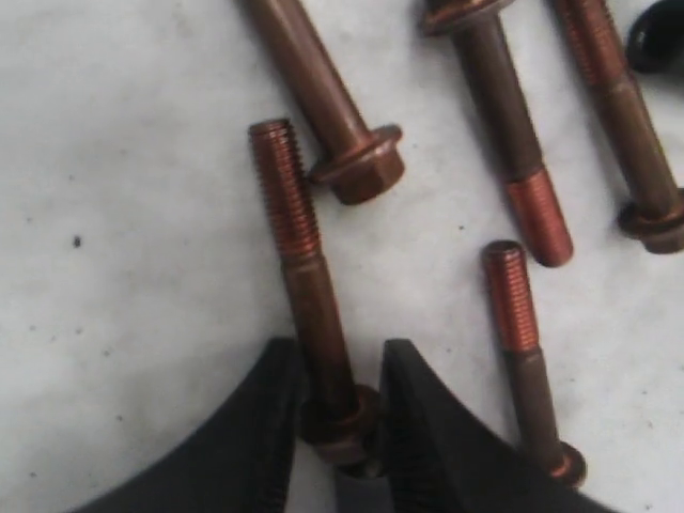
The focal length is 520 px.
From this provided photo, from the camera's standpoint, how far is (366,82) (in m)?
0.10

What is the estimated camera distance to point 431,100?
0.361 ft

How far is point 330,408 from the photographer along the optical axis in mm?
111

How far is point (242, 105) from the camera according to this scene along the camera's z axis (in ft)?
0.32

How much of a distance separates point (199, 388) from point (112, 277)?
0.03m

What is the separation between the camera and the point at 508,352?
0.424 ft

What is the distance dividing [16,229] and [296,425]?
0.07 m

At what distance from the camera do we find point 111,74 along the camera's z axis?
3.55 inches

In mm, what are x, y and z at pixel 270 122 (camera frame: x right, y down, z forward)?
(-13, -20, 97)

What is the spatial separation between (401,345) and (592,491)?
10.4 centimetres

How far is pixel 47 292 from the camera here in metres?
0.10

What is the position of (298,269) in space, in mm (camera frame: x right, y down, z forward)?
(-9, 7, 103)

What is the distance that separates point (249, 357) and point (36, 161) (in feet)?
0.18

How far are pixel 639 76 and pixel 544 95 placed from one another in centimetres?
2.6

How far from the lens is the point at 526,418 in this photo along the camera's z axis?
13.5 centimetres

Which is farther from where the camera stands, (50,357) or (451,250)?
(451,250)

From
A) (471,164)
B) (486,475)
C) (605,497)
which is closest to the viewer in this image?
(486,475)

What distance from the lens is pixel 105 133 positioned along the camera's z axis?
92 mm

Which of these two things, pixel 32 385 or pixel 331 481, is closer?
pixel 32 385

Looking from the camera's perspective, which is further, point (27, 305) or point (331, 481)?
point (331, 481)

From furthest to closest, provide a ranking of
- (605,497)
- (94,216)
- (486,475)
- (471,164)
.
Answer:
(605,497), (471,164), (94,216), (486,475)

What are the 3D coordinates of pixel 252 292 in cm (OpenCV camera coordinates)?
(-1.9, 1.2, 11.0)
